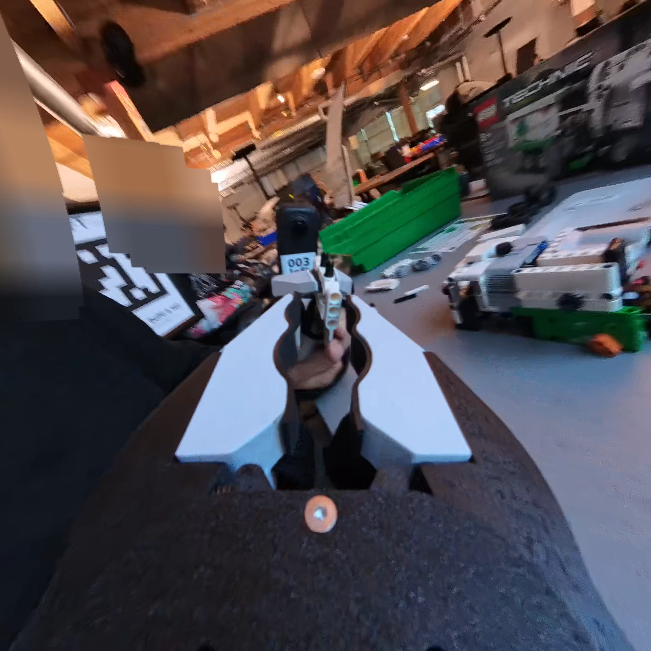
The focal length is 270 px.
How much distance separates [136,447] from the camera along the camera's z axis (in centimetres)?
6.5

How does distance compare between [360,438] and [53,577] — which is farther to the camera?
[53,577]

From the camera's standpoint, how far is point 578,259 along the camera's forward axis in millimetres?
192

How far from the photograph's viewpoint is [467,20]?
4.871m

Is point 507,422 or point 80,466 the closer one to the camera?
point 507,422

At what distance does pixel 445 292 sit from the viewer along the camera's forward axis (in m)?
0.256

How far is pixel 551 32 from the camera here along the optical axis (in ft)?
14.756

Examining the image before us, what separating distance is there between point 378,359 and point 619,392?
0.177 metres

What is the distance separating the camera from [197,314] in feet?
2.233

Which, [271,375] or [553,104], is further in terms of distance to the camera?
[553,104]

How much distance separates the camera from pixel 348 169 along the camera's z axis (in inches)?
45.06

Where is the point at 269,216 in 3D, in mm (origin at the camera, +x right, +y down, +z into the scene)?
(-686, -1328, 3338)

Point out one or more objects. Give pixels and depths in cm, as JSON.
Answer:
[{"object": "open booklet", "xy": [598, 208], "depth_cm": 34.9}, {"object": "green bin", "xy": [394, 218], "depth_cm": 56.7}]

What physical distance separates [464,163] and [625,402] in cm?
200.3

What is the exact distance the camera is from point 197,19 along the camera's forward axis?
3023 millimetres

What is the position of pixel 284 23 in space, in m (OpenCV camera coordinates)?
(-0.500, -3.719, 3.368)

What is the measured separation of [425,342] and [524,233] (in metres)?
0.236

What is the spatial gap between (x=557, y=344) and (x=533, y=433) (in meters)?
0.087
